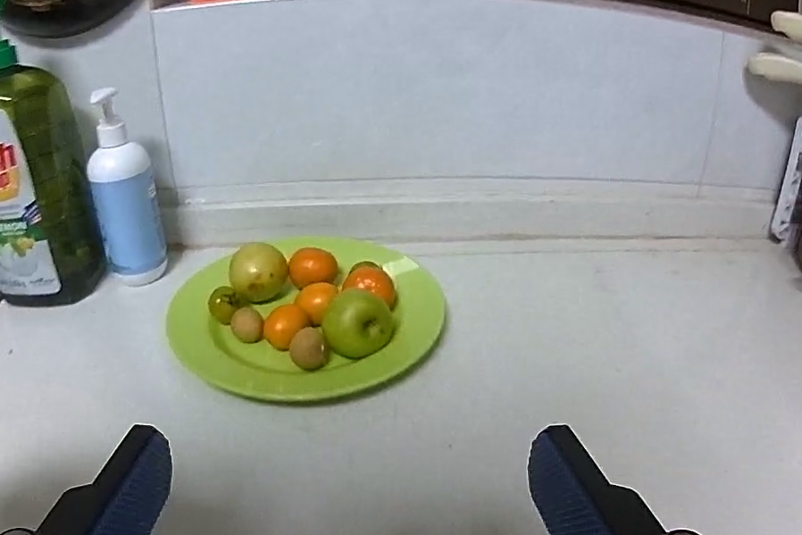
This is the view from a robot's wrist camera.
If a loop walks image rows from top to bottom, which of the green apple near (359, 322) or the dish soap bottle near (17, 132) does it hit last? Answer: The green apple.
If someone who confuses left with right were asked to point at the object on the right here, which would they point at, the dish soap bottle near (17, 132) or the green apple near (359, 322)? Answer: The dish soap bottle.
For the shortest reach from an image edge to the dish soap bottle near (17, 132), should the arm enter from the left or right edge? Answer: Left.
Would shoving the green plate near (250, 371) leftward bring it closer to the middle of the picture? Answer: No.
